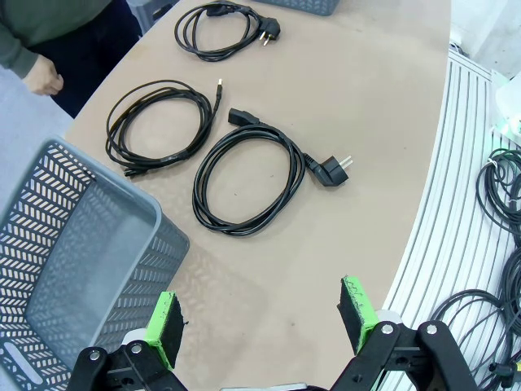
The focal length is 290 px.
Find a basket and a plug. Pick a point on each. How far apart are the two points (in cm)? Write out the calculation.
Basket: pixel (91, 250), depth ≈ 38.4 cm
Plug: pixel (330, 173), depth ≈ 36.9 cm
Offset across the image ≈ 35.7 cm
Depth offset = 38.4 − 36.9 = 1.5 cm
Straight-line distance = √(offset across the image² + depth offset²) = √(35.7² + 1.5²) = 35.7 cm
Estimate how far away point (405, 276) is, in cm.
48.5
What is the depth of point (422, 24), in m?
0.484
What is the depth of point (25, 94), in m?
1.624
